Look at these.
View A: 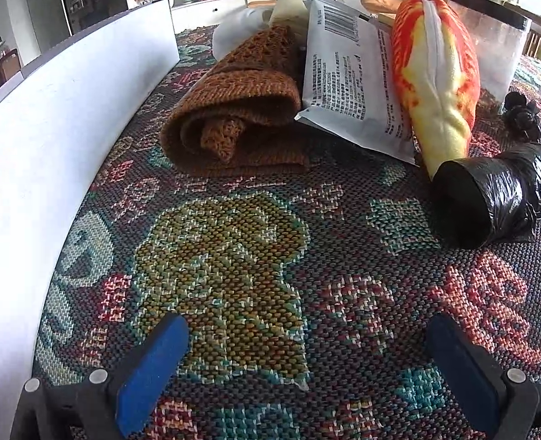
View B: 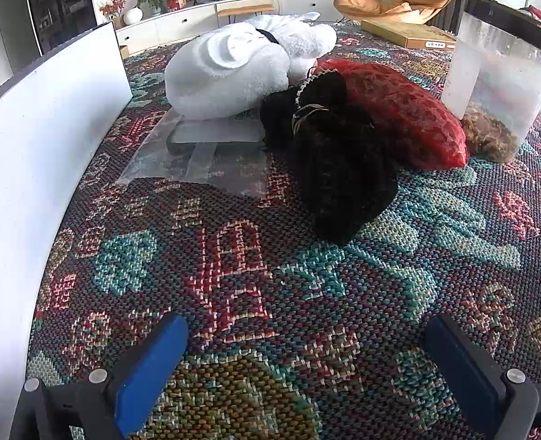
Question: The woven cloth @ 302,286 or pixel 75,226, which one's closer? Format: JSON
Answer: {"result": "woven cloth @ 302,286"}

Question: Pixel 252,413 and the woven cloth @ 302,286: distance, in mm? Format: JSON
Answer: {"result_mm": 58}

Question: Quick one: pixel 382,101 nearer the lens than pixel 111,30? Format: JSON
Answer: {"result": true}

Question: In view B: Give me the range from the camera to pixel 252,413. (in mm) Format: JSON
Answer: {"result_mm": 86}

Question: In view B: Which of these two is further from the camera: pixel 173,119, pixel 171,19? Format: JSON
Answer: {"result": "pixel 171,19"}

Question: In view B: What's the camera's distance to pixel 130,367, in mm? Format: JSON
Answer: {"result_mm": 71}

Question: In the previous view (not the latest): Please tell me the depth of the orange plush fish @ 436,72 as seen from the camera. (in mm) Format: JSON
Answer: {"result_mm": 116}

